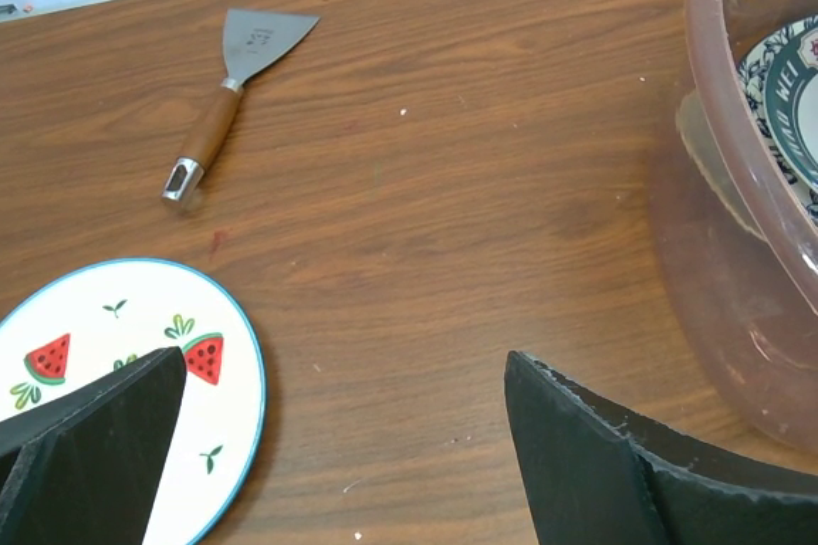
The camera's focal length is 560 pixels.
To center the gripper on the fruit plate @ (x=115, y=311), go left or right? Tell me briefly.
Left, no doubt.

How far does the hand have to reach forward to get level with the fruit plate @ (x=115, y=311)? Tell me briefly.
It's 0.152 m.

